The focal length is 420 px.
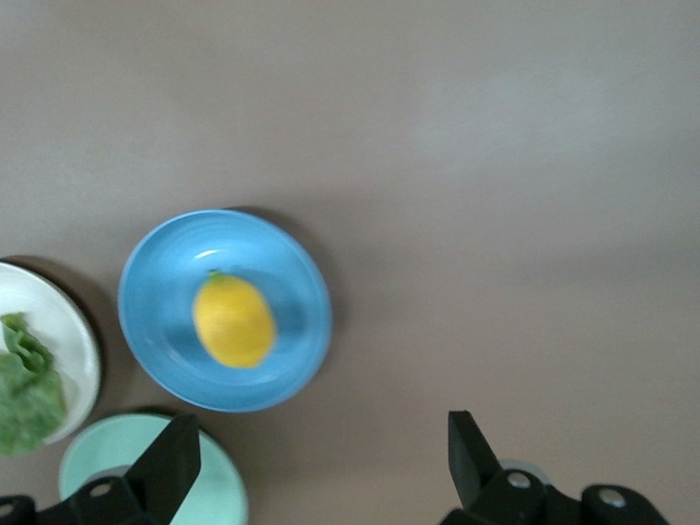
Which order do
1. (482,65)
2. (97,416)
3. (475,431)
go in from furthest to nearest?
(97,416), (482,65), (475,431)

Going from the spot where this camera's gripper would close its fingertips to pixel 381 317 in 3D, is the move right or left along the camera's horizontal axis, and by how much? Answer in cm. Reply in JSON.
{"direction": "right", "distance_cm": 3.8}

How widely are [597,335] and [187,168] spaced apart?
0.410 meters

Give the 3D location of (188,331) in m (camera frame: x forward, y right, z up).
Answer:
(0.416, -0.162, -0.067)

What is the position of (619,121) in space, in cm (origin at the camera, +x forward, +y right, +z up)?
(35.0, 22.3, 11.9)

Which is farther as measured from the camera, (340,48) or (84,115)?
(84,115)

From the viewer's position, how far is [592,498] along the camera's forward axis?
0.096 metres

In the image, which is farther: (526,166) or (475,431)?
(526,166)

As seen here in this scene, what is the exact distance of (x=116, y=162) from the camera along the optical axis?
0.392 meters

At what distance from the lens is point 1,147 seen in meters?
0.397

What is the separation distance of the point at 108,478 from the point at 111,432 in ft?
1.336

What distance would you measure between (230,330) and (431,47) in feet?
0.947

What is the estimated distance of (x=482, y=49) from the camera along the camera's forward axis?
346mm

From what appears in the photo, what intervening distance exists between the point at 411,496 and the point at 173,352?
0.950 ft

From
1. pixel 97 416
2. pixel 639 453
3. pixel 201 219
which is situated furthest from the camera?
pixel 97 416

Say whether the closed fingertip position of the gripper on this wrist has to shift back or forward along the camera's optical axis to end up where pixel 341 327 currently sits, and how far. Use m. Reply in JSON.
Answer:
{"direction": "forward", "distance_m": 0.247}

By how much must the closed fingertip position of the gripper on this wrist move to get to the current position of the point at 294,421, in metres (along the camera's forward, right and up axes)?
(0.274, -0.049, -0.103)

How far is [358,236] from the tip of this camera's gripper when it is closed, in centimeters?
24.2

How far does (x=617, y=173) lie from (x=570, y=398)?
8.45 inches

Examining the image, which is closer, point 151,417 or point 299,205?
point 299,205

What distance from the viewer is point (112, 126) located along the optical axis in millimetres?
384

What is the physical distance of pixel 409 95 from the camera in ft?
1.177

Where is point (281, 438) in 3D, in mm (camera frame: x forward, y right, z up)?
(443, -75, -183)

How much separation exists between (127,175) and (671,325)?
0.522 m

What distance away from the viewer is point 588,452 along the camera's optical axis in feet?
1.375

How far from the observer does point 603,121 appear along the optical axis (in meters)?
0.351

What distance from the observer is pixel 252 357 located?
36.2cm
